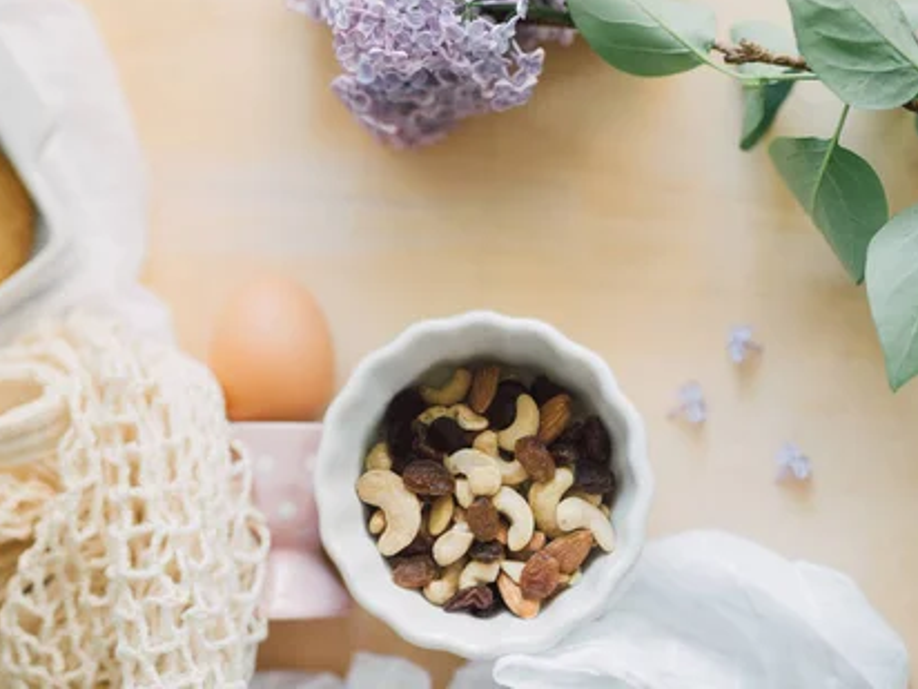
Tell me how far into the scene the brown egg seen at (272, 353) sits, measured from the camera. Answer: Roughly 0.533 meters.
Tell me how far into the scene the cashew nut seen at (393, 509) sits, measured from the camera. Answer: Roughly 0.517 meters.
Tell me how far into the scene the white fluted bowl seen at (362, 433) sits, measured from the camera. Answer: Roughly 0.520 meters.
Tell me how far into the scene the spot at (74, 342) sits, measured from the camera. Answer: Roughly 0.537 meters.
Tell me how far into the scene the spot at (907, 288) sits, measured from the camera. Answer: Roughly 0.473 meters.
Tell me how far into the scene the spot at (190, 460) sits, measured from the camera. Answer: Roughly 0.512 meters.
